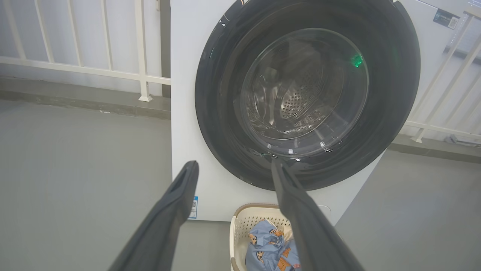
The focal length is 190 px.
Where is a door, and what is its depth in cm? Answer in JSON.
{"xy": [226, 131], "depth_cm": 42.2}
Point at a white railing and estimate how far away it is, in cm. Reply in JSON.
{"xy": [74, 67], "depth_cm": 97.6}
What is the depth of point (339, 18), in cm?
33.1
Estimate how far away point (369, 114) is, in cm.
42.4
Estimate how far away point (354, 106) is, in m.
0.44
